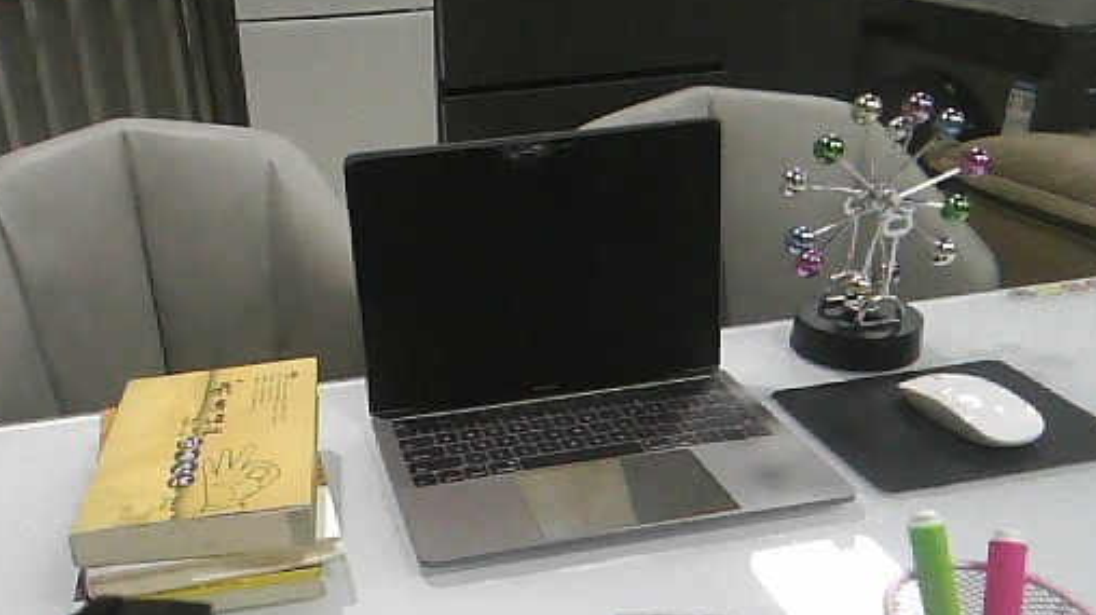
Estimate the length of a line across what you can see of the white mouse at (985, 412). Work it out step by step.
True span ≈ 9.8 cm
Opposite edges: (916, 378), (1036, 438)
Span in the image = √((1036 - 916)² + (438 - 378)²) = 134 px
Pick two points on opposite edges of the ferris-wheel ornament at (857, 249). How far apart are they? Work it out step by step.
True span ≈ 22.4 cm
Opposite edges: (817, 361), (913, 93)
Span in the image = √((913 - 817)² + (361 - 93)²) = 285 px
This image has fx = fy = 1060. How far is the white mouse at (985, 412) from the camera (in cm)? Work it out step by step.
Distance from the camera = focal length × true span / span in the image = 1060 × 9.8 / 134 = 77.5 cm
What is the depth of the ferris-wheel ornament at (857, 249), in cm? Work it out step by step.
Distance from the camera = focal length × true span / span in the image = 1060 × 22.4 / 285 = 83.3 cm
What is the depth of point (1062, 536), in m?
0.683
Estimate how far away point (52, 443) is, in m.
0.862
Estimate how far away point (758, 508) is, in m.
0.711
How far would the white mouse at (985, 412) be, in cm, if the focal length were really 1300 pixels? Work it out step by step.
Distance from the camera = focal length × true span / span in the image = 1300 × 9.8 / 134 = 95.1 cm
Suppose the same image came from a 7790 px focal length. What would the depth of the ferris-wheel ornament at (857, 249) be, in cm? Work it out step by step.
Distance from the camera = focal length × true span / span in the image = 7790 × 22.4 / 285 = 612.3 cm
